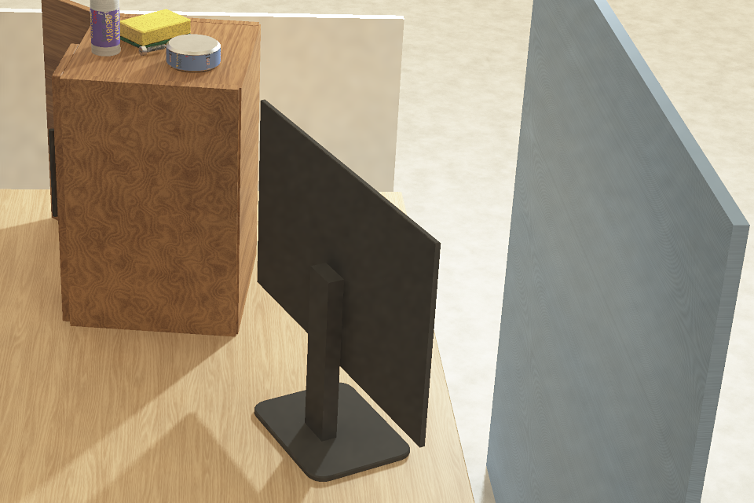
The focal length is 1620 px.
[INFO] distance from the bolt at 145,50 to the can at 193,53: 0.1 meters
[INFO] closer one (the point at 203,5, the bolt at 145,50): the bolt at 145,50
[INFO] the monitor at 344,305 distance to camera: 2.3 meters
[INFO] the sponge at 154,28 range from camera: 2.6 meters
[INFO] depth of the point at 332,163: 2.3 meters
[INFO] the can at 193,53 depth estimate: 2.5 meters
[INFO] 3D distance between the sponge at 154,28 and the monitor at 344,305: 0.6 meters
